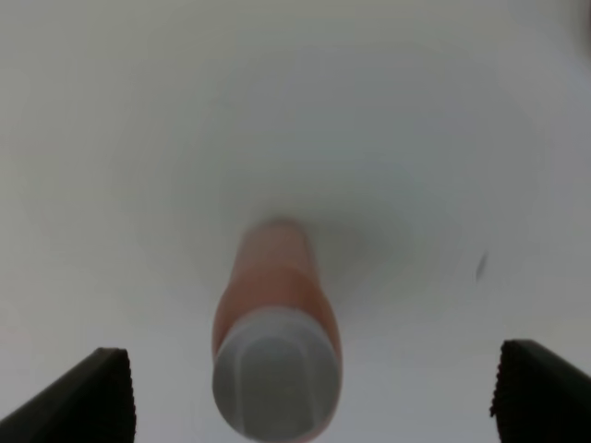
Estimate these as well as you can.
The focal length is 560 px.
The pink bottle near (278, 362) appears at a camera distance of 12.2 cm.
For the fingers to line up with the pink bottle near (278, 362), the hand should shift 0.8 cm to the left.
